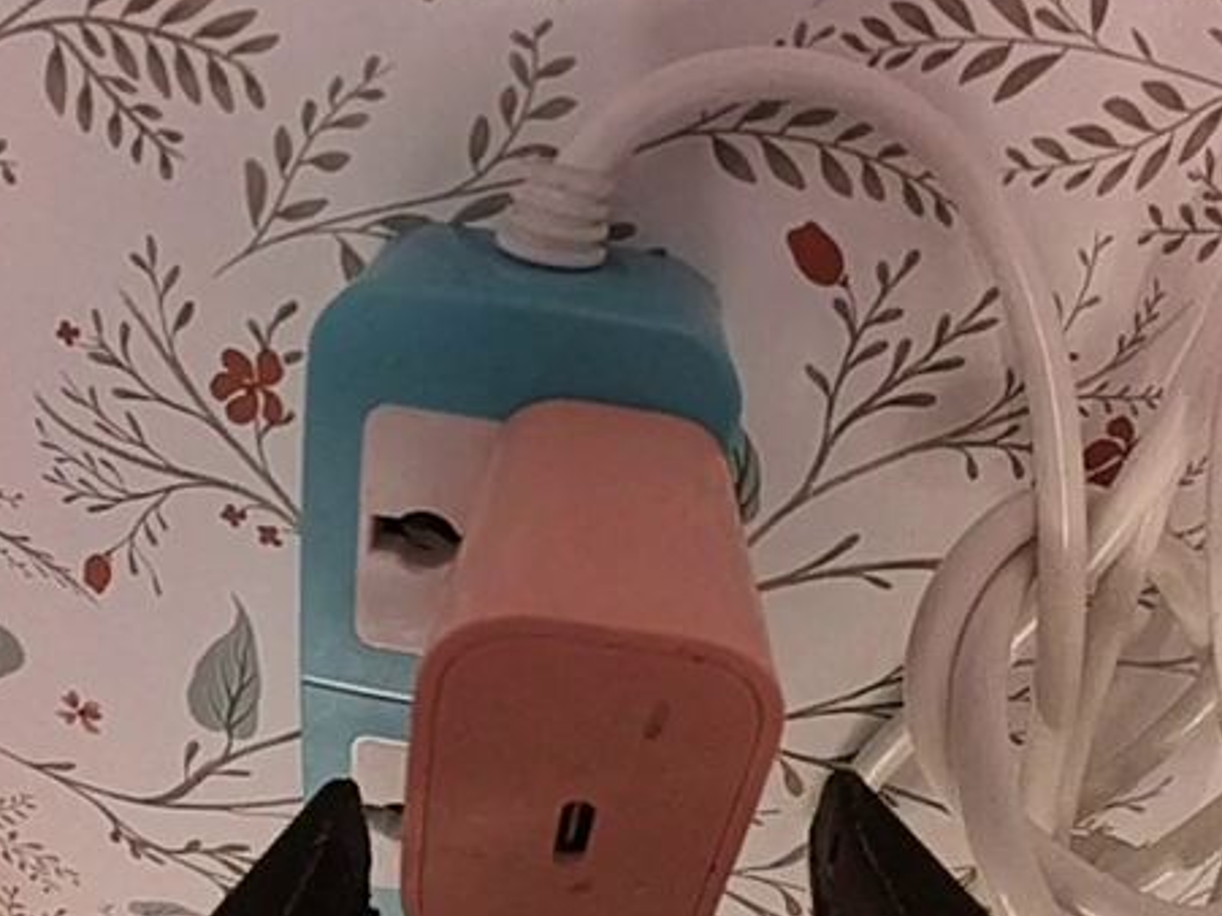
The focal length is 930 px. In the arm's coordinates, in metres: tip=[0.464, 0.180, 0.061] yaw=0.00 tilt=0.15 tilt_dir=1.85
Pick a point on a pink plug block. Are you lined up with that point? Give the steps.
Pink plug block: pixel (594, 705)
Where the gripper would land: (590, 824)
Gap right in the picture ≈ 0.001 m
Gap up in the picture ≈ 0.035 m
Picture right, in the arm's axes = (cos(yaw), sin(yaw)) = (cos(0.00), sin(0.00)) = (1.000, 0.000)
Picture up, in the arm's axes = (-sin(yaw), cos(yaw)) = (0.000, 1.000)
Move = gap right × picture right + gap up × picture up = 0.001 × (1.000, 0.000) + 0.035 × (0.000, 1.000) = (0.001, 0.035) m
Goal = tip + move = (0.464, 0.180) + (0.001, 0.035) = (0.465, 0.215) m
Distance to move = √(0.001² + 0.035²) = 0.035 m
Lined up (within 0.02 m)? 0.035 ≥ 0.02, so no
